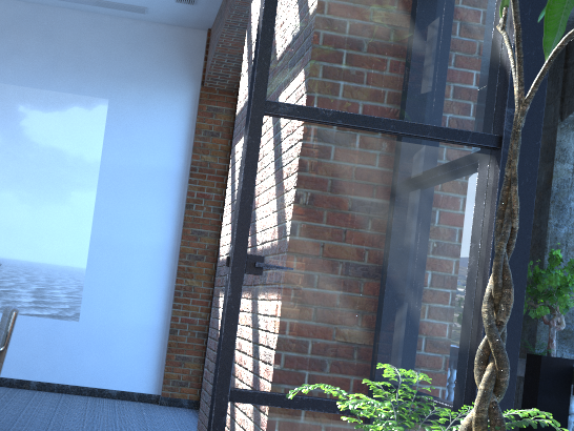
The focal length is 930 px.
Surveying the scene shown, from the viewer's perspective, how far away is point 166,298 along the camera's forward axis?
9.72 meters

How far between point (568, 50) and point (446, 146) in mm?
7462

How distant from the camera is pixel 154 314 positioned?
9673 mm

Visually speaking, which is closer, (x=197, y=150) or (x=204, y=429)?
(x=204, y=429)

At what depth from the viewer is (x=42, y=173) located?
31.4ft

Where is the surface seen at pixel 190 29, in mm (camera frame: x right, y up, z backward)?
(-1033, 1986, -9994)

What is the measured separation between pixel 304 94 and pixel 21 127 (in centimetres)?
740

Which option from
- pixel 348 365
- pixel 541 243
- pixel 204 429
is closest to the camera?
pixel 348 365

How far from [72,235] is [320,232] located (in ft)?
23.8

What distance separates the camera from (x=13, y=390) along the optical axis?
30.0 feet

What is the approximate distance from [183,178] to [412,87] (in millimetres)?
7185

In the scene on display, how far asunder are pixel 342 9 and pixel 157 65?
7.34 m

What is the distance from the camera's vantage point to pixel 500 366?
1.51m

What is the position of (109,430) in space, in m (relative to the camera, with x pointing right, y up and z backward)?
(-1.42, -1.72, -7.35)

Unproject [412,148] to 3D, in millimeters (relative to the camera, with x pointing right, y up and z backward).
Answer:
(370, 197, -2797)

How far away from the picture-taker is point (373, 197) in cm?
276

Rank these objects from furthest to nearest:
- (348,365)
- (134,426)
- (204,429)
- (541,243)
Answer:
(541,243) → (134,426) → (204,429) → (348,365)

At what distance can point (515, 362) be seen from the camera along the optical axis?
2.85 m

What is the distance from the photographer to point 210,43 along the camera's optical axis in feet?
31.9

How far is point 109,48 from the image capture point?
981 cm

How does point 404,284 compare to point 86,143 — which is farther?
point 86,143

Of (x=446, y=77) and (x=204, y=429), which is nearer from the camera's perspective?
(x=446, y=77)

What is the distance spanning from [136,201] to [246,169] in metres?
7.22
